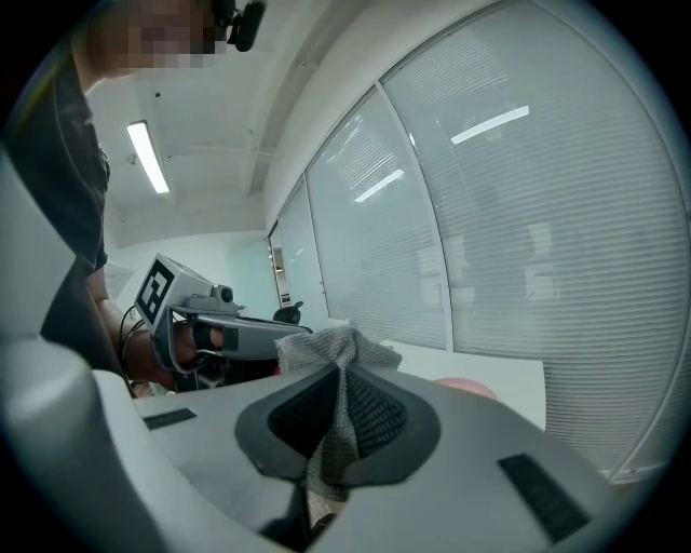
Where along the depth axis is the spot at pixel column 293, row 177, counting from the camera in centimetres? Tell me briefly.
Around 166.3 cm.
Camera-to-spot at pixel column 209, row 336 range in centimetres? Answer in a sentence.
The spot at pixel column 209, row 336 sits about 12.1 cm away.
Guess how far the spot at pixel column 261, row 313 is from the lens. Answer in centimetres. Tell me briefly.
Maybe 263.8 cm.
